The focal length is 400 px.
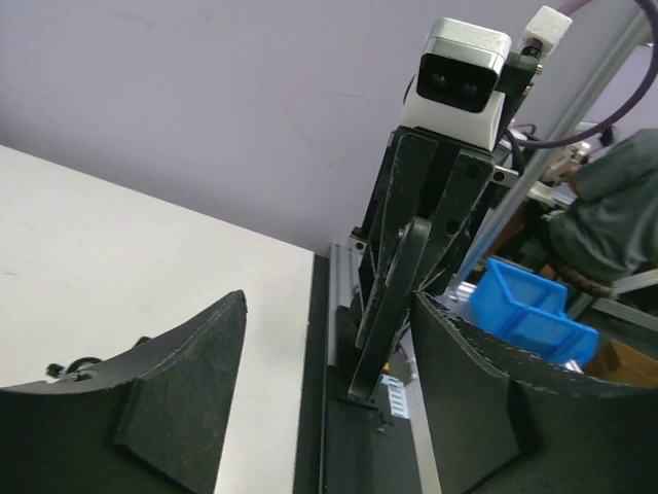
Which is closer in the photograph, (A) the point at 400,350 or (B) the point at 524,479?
(B) the point at 524,479

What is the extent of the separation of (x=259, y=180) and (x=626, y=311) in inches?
106.82

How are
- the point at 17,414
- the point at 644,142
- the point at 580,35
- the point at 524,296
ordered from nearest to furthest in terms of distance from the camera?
the point at 17,414 < the point at 580,35 < the point at 524,296 < the point at 644,142

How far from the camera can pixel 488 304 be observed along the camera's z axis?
0.843 meters

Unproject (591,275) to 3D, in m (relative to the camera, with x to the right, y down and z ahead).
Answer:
(1.236, 0.104, 1.897)

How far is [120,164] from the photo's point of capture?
803 millimetres

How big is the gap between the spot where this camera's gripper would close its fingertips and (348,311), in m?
0.576

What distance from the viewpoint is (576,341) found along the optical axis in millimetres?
813

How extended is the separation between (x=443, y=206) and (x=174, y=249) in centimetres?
56.5

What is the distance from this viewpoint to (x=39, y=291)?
51.9 cm

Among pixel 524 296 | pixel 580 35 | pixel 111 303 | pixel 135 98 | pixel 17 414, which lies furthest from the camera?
pixel 524 296

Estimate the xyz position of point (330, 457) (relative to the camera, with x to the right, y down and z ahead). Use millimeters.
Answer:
(-1, 250, 493)

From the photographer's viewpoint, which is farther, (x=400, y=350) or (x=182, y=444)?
(x=400, y=350)

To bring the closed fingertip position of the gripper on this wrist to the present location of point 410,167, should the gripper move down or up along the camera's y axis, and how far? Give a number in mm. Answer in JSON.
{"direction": "up", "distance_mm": 67}

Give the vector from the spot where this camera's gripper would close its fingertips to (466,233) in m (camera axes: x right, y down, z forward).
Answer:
(0.085, -0.030, 0.100)

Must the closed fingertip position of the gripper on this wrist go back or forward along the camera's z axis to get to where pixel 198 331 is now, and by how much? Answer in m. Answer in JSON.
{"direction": "back", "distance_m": 0.048}

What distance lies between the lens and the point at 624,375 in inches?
83.76

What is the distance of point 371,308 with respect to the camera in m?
0.223

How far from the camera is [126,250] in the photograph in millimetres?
639

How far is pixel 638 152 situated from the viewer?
1.585 metres

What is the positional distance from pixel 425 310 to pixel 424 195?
0.408 feet

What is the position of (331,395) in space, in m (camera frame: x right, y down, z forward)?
(0.000, 0.200, 0.566)

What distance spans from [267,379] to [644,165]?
1.765 m

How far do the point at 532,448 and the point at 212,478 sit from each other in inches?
3.41

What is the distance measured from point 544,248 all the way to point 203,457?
2.216m

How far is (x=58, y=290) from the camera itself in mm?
531

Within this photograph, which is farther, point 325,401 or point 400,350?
point 400,350
